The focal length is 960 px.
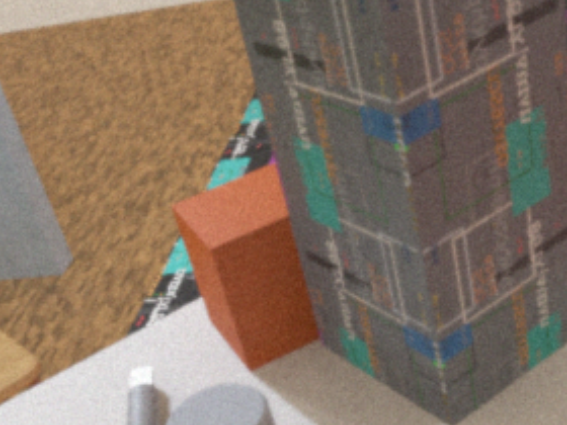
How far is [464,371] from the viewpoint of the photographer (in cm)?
31.7

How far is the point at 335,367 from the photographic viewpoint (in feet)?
1.205

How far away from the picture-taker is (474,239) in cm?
30.0

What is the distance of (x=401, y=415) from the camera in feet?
1.097

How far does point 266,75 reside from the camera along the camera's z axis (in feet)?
1.044

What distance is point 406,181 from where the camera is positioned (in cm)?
27.8

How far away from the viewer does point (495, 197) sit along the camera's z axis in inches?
11.81

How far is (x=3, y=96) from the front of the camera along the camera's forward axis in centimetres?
277.3
